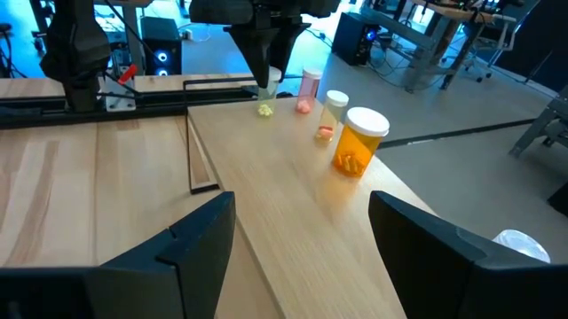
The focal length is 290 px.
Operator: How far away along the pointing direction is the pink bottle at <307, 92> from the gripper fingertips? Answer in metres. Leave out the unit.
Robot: 0.309
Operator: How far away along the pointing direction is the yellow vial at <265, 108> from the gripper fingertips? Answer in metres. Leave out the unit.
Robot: 0.285
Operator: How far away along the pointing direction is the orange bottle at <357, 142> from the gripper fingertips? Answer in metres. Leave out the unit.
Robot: 0.187
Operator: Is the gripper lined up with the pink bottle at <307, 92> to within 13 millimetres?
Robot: No.
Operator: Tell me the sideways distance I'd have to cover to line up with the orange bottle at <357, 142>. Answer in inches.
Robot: 2.6 right
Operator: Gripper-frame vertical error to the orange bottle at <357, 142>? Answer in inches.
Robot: 1.4 down
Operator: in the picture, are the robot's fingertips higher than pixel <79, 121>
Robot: No.
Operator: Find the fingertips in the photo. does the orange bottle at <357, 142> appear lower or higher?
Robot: Higher.
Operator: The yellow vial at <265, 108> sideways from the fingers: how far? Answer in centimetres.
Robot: 3.3 left
